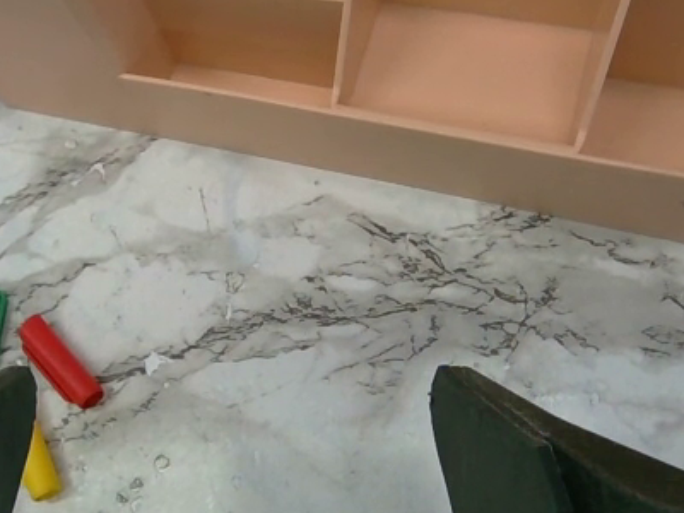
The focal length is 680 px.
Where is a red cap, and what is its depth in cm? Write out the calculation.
Location: (45, 349)
Edges: (22, 323), (93, 405)
Span in the image = √((93 - 22)² + (405 - 323)²) = 108 px
Actual span ≈ 4.3 cm
Depth = focal length · actual span / span in the image = 680 · 4.3 / 108 = 27.1 cm
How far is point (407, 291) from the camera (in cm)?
24.6
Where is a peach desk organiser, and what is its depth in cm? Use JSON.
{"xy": [570, 50], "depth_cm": 23.5}
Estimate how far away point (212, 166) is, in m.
0.278
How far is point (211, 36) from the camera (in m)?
0.258
